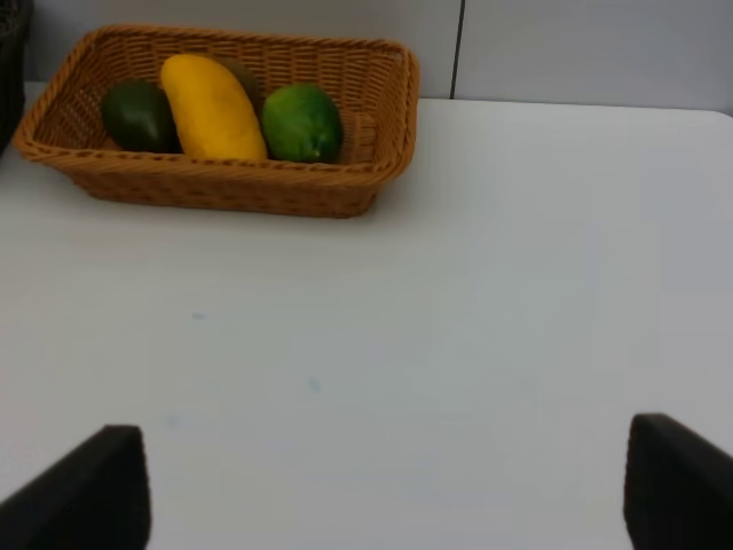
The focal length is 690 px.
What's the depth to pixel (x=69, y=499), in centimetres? Pixel (x=69, y=499) sits about 9.9 cm away.
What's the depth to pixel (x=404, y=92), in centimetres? Pixel (x=404, y=92) sits about 54.5 cm away.
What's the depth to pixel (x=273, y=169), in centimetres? Pixel (x=273, y=169) sits about 48.4 cm away.
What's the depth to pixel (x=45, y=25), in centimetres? Pixel (x=45, y=25) sits about 63.2 cm away.
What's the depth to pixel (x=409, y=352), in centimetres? Pixel (x=409, y=352) sits about 45.4 cm away.
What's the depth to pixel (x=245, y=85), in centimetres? Pixel (x=245, y=85) sits about 57.2 cm away.
